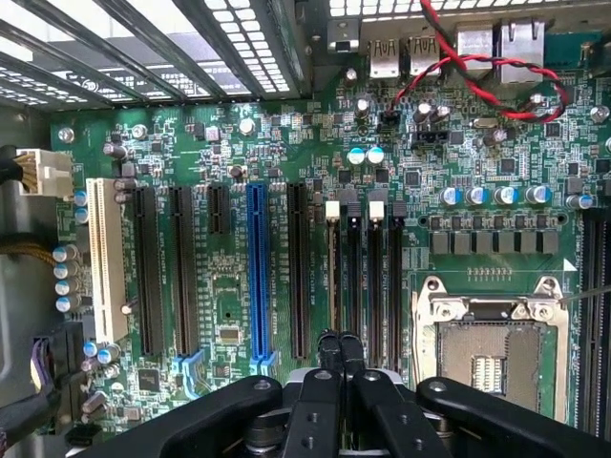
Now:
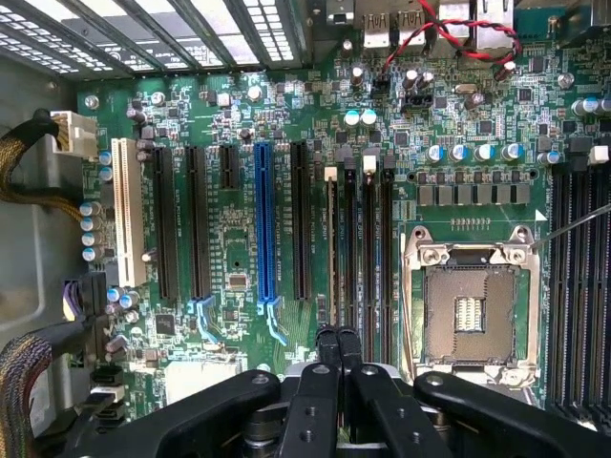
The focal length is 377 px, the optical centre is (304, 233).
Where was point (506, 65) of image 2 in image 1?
[532, 97]
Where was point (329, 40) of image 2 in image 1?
[331, 65]
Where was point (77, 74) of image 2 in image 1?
[48, 106]
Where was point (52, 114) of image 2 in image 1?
[18, 152]
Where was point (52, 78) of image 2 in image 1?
[21, 110]
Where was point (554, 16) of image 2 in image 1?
[587, 42]
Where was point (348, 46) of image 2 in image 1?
[352, 75]
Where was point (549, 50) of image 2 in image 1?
[580, 79]
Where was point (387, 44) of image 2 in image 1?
[396, 74]
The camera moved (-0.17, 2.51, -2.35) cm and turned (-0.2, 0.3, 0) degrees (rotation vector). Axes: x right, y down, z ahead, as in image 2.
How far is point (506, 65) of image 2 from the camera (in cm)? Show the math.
In image 1: (532, 97)
Lens distortion: small
Corrected for the turn = (532, 97) rotated by (0.2, -0.3, 0) degrees = (530, 96)
Disparity in y = 96 - 65 = 31 px
Pixels from centre = 96 - 233 = -137 px
Depth = (focal length × move down - pixels from centre × move ahead) / disparity = (377 × 2.51 - (-137) × (-2.35)) / 31 = (946.27 - 321.95) / 31 = 624.32 / 31 = 20.1 cm
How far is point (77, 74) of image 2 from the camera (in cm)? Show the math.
In image 1: (48, 106)
Lens distortion: small
Corrected for the turn = (48, 106) rotated by (0.2, -0.3, 0) degrees = (45, 104)
Disparity in x = 45 - 77 = -32 px
Pixels from centre = 45 - 304 = -259 px
Depth = (focal length × move right - pixels from centre × move ahead) / disparity = (377 × (-0.17) - (-259) × (-2.35)) / (-32) = (-64.09 - 608.65) / (-32) = -672.74 / (-32) = 21.0 cm
